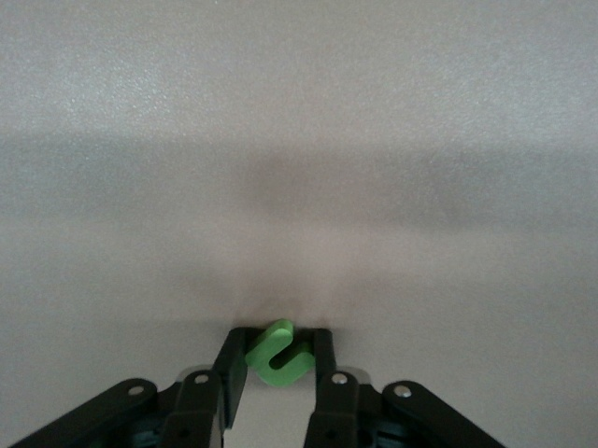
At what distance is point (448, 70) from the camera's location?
0.13m

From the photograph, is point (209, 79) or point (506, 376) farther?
point (506, 376)

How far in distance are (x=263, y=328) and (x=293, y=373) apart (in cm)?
2.3

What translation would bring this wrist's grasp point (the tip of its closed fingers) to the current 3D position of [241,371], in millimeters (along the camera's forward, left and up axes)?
(-17, 14, 4)

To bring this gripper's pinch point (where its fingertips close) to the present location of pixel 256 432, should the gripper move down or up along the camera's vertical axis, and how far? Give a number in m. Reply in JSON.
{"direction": "down", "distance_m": 0.032}

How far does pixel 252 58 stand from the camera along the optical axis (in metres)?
0.13

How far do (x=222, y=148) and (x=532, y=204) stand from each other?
0.397ft

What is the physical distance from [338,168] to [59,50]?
0.11 meters

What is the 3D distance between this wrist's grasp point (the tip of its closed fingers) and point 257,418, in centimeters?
2.7

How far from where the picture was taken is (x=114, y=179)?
0.14 m

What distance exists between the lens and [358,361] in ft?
0.51

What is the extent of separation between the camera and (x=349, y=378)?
11.8 centimetres

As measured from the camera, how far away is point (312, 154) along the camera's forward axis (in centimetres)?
13.7

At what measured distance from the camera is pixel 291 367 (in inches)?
5.91

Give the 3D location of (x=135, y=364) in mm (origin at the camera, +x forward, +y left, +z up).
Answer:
(159, 74, -61)

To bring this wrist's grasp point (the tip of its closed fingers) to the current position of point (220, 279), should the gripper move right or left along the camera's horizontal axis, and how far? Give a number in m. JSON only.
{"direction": "left", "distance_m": 0.023}

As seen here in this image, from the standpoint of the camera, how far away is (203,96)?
13.3 cm

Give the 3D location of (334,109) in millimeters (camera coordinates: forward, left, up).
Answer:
(133, -12, 43)

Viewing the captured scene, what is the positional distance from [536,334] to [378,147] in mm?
105

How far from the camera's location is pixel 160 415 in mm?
107

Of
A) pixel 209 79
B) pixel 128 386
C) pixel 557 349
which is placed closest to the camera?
pixel 128 386

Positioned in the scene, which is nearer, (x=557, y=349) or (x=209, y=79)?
(x=209, y=79)

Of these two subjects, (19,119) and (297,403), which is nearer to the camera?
(19,119)

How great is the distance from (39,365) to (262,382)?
100mm

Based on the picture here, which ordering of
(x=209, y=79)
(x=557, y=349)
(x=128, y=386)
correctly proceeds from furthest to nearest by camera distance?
(x=557, y=349) > (x=209, y=79) > (x=128, y=386)

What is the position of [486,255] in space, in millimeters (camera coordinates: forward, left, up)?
(144, -74, -11)

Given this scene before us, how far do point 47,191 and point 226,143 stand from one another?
7.5 centimetres
